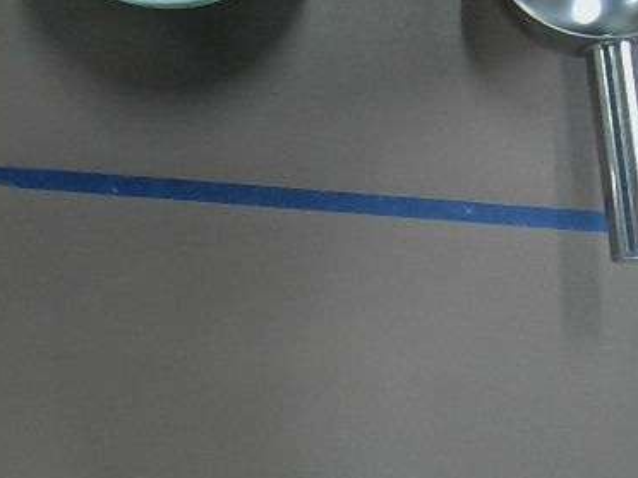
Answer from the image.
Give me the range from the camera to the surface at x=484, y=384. It's about 38.3 cm away.
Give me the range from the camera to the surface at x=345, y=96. Estimated at 38.2 cm.
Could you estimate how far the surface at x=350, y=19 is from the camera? 38.3 cm or so.
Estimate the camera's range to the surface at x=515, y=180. 38.4 cm, roughly.
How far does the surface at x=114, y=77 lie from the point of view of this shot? About 38.0 cm from the camera.
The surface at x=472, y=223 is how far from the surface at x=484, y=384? The distance is about 7.9 cm.
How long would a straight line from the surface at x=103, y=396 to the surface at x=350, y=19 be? About 21.5 cm, straight-line.
